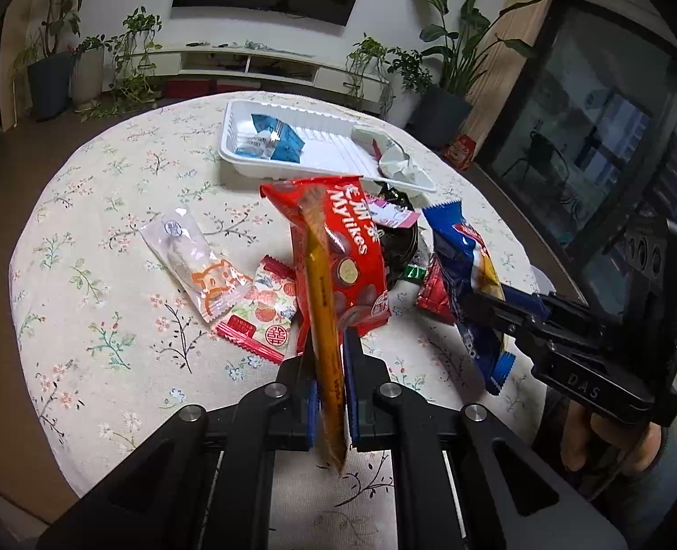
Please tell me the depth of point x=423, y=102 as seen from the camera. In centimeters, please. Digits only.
189.9

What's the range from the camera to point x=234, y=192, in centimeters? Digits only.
24.5

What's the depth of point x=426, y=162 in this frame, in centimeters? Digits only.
47.8

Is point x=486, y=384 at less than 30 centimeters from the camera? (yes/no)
yes

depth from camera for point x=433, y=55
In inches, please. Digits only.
68.1

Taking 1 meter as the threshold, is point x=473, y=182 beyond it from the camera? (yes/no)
yes

